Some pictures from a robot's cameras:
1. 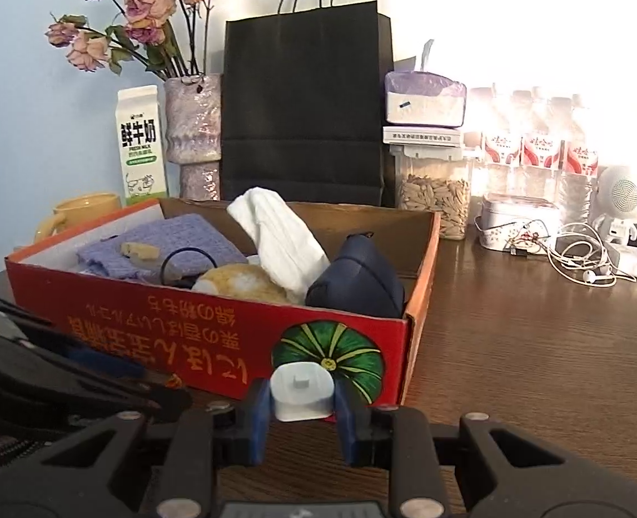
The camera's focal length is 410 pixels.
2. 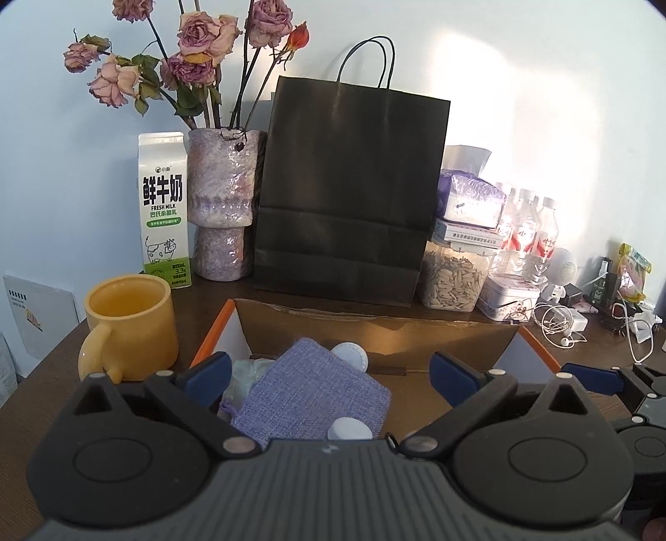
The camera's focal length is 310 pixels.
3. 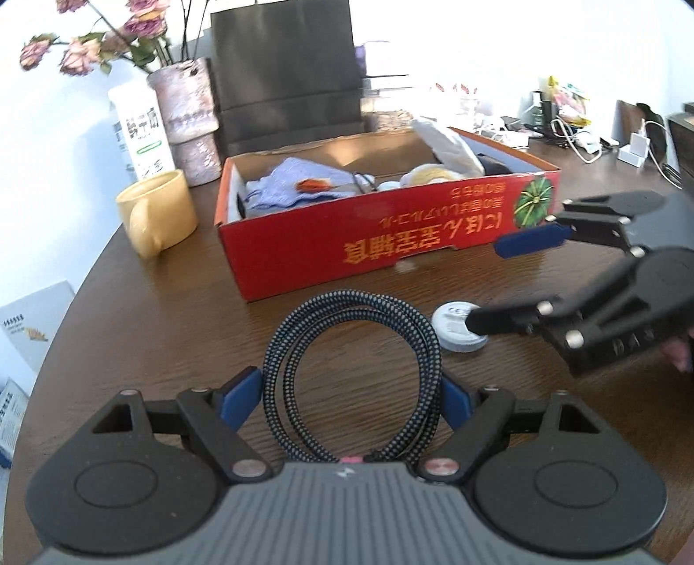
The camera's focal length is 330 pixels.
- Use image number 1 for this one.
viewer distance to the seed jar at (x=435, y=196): 52.7 centimeters
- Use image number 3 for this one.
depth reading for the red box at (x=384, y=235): 25.4 centimeters
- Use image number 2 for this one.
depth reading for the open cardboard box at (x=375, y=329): 30.6 centimeters
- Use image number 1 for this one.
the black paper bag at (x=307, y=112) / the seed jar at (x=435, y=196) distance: 21.2 centimeters
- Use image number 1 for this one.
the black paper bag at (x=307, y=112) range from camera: 56.3 centimeters
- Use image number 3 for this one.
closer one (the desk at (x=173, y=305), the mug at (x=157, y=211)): The desk
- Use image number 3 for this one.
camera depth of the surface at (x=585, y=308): 11.7 centimeters
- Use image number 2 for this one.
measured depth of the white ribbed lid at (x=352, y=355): 29.0 centimeters
